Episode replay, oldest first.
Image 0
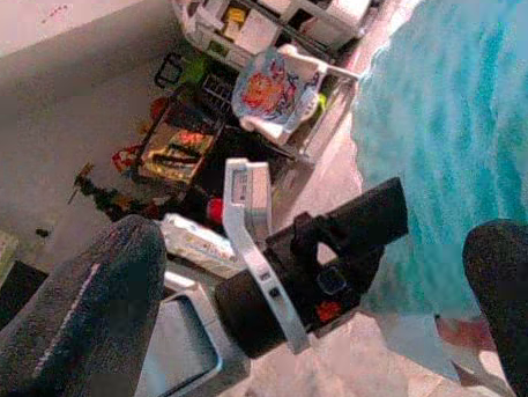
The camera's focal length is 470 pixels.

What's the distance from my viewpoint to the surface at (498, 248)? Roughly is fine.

I'd say 9 centimeters.

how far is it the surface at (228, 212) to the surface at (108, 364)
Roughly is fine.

The distance is about 20 centimeters.

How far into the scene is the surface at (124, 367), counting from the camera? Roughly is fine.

About 8 centimeters from the camera.

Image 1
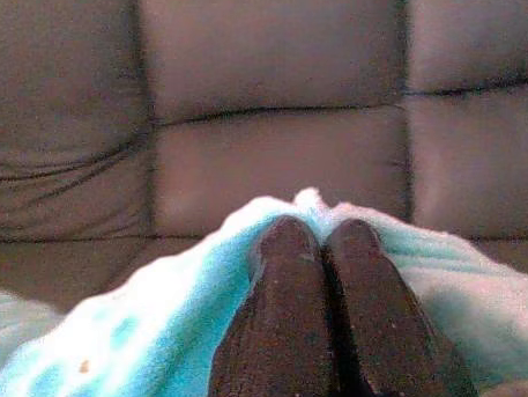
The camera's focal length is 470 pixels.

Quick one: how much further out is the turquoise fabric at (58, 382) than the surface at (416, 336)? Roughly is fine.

About 4 centimeters further away.

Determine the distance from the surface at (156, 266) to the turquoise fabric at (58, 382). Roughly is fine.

Around 3 centimeters, point to point.

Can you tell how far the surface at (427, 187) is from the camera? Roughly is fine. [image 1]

Somewhere near 85 centimeters.

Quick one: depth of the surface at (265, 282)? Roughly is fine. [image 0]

25 centimeters, roughly.

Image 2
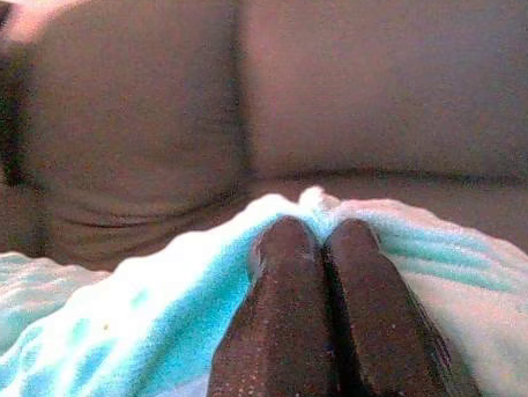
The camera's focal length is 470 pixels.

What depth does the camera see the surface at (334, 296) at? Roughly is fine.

Depth: 8 centimeters.

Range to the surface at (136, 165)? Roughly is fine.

Somewhere near 86 centimeters.

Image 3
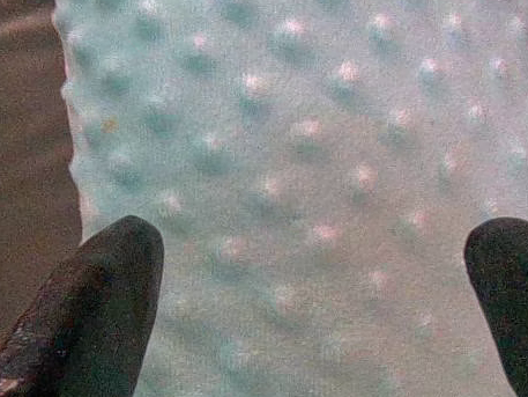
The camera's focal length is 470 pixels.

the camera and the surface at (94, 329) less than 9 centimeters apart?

Yep

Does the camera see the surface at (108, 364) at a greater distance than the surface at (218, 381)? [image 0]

Nope

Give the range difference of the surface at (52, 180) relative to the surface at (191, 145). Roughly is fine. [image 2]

13 centimeters more distance.

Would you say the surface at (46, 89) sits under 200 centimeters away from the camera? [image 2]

Yep

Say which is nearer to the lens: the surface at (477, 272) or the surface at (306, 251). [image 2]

The surface at (306, 251) is nearer.

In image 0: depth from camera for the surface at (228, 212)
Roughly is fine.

The surface at (228, 212) sits about 27 centimeters away.

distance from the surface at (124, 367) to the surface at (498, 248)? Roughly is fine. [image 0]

Straight line: 7 centimeters.

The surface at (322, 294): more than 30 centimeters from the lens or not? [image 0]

Nope

